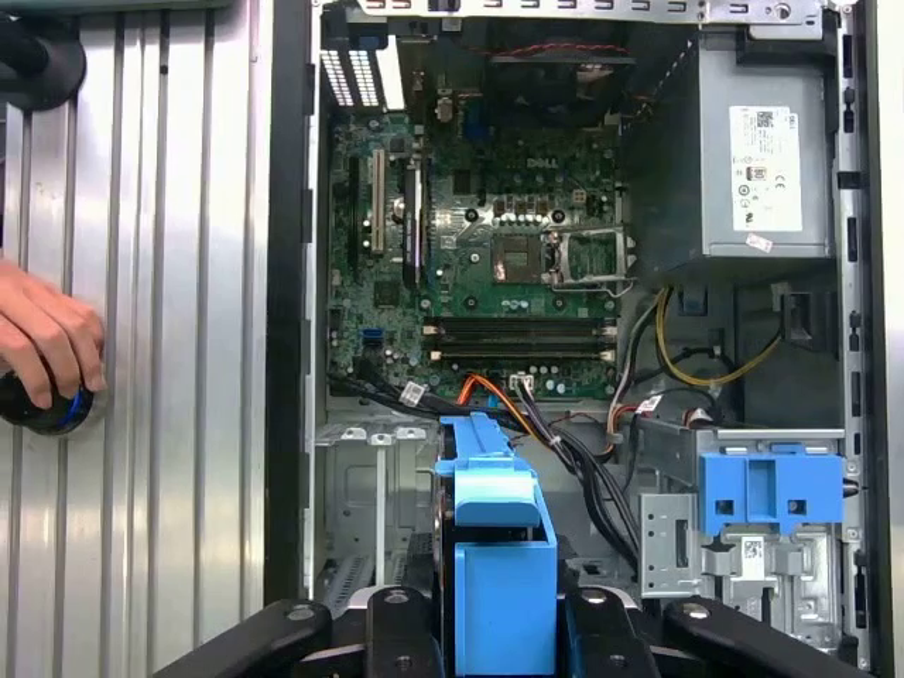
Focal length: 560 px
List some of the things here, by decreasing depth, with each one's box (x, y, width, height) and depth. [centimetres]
green motherboard: [329, 113, 297, 287]; 47.7 cm
gray power supply: [626, 35, 206, 242]; 34.1 cm
blue plastic drive bracket: [699, 442, 144, 93]; 32.0 cm
blue plastic drive bracket: [436, 414, 122, 263]; 11.6 cm

